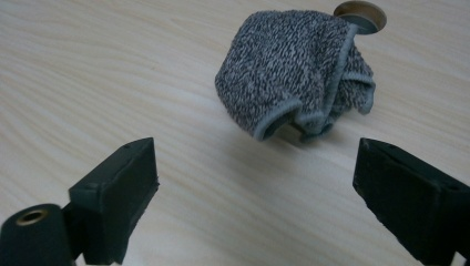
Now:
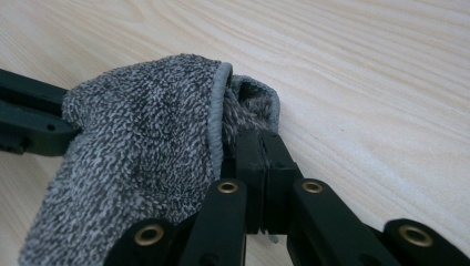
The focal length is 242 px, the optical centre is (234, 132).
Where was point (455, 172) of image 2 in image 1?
out of view
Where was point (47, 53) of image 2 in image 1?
out of view
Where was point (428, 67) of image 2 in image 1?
[206, 168]
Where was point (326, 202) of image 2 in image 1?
on the gripper
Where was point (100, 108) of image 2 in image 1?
moved
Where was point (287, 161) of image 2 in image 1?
on the gripper
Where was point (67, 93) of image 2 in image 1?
moved
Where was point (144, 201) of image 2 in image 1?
moved
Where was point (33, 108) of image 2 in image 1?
moved
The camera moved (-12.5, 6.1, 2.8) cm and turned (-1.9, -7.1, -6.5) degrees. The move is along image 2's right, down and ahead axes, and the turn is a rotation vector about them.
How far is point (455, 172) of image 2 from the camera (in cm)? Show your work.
Match in image 1: out of view, so can't triangulate
Estimated depth ≈ 12.5 cm
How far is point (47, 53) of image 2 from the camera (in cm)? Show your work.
Match in image 1: out of view, so can't triangulate
Estimated depth ≈ 21.0 cm
